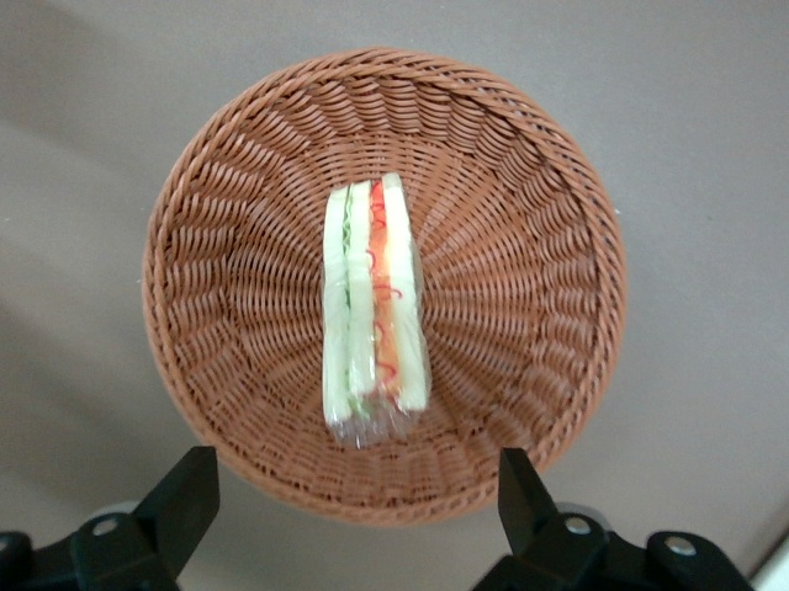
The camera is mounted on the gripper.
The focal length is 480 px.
gap between jaw tips and the sandwich at (374, 302)?
The gap from the gripper tips to the sandwich at (374, 302) is around 3.9 inches.
Give the lateral move that would center the gripper on the round reddish-brown basket at (519, 245).
Taken left-right from the claw, the round reddish-brown basket at (519, 245) is located 3.7 inches right.
In the direction the gripper is pointing, how far off is the round reddish-brown basket at (519, 245)?
Measured along the approach axis, the fingertips are short of the round reddish-brown basket at (519, 245) by 6.5 inches.
Looking at this wrist-camera photo, should the end effector go up or down to be pointed right at the round reddish-brown basket at (519, 245)?
Going by the hand-eye camera, the hand must shift toward the round reddish-brown basket at (519, 245) up.
